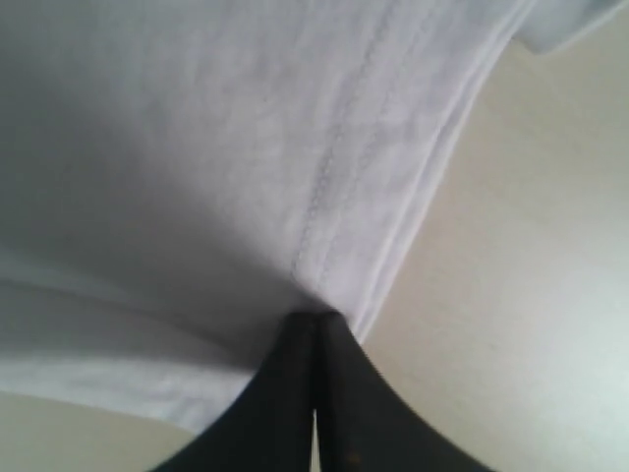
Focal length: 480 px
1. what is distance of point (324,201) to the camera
The depth is 4.0 inches.
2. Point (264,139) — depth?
I'd say 3.8 inches.
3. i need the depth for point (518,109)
It's 3.7 inches away.
